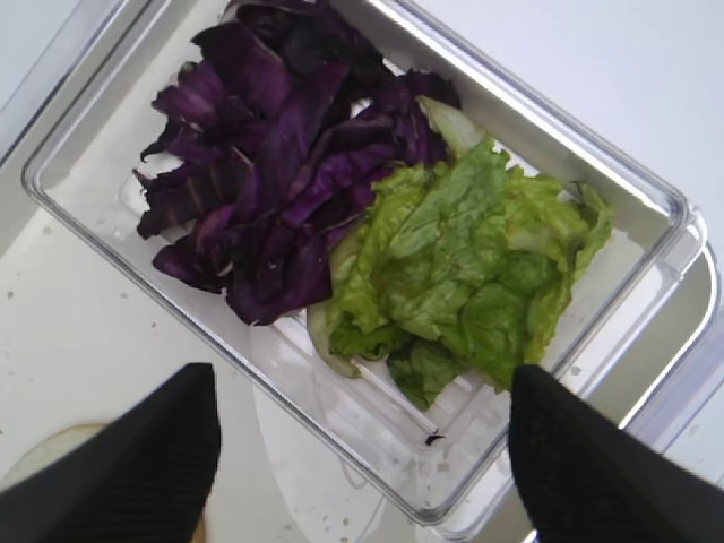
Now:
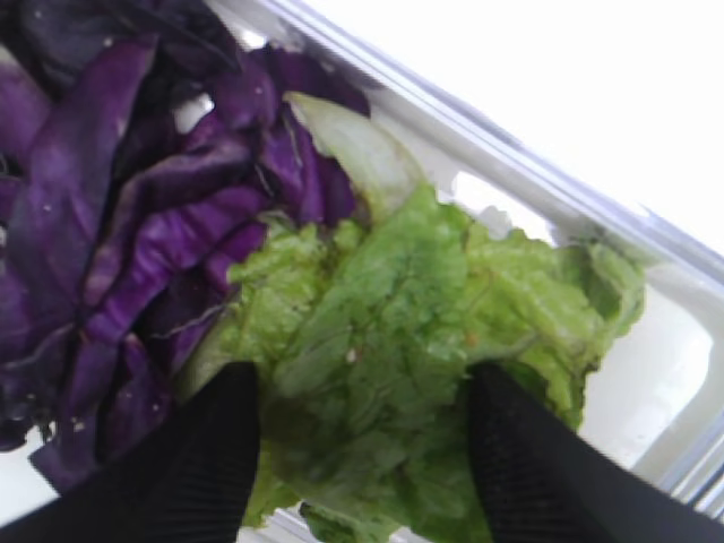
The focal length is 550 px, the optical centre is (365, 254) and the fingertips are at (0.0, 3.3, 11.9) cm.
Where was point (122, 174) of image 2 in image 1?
[324, 126]
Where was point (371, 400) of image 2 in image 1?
[447, 261]
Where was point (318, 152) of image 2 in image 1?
[430, 128]
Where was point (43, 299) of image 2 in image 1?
[267, 190]
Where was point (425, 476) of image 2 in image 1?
[474, 324]
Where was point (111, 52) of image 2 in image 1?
[326, 66]
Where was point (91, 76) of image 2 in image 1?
[315, 75]
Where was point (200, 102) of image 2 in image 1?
[363, 103]
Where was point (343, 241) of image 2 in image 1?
[438, 171]
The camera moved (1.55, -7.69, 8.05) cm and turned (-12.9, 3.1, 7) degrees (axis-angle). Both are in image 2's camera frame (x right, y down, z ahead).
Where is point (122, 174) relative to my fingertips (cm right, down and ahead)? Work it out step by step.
In image 1: (324, 126)
Lens distortion: small
Without the rotation = (324, 126) rotated by (12.9, -3.1, -7) degrees = (264, -7)
Shift in y = -7 - 174 = -181 px
Pixels from centre = -7 - 254 = -261 px
Depth = (focal length * move down - pixels from centre * move ahead) / shift = (550 * (-7.69) - (-261) * 8.05) / (-181) = (-4229.5 - (-2101.05)) / (-181) = -2128.45 / (-181) = 11.8 cm
Right of the camera = (x - centre x) * depth / focal length = (122 - 365) * 11.8 / 550 = -5.2 cm
Down from the camera = (y - centre y) * depth / focal length = (174 - 254) * 11.8 / 550 = -1.7 cm
From the fingertips = (right, down, depth) - fingertips = (-5.2, -1.7, 11.8) - (0.0, 3.3, 11.9) = (-5.2, -5.0, -0.1) cm
Is that point where the fingertips would close? no
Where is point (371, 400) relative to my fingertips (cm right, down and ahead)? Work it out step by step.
In image 1: (447, 261)
Lens distortion: small
Without the rotation = (447, 261) rotated by (12.9, -3.1, -7) degrees = (411, 127)
Shift in y = 127 - 400 = -273 px
Pixels from centre = 127 - 254 = -127 px
Depth = (focal length * move down - pixels from centre * move ahead) / shift = (550 * (-7.69) - (-127) * 8.05) / (-273) = (-4229.5 - (-1022.35)) / (-273) = -3207.15 / (-273) = 11.7 cm
Right of the camera = (x - centre x) * depth / focal length = (371 - 365) * 11.7 / 550 = 0.1 cm
Down from the camera = (y - centre y) * depth / focal length = (400 - 254) * 11.7 / 550 = 3.1 cm
From the fingertips = (right, down, depth) - fingertips = (0.1, 3.1, 11.7) - (0.0, 3.3, 11.9) = (0.1, -0.2, -0.2) cm
Is that point where the fingertips would close? yes
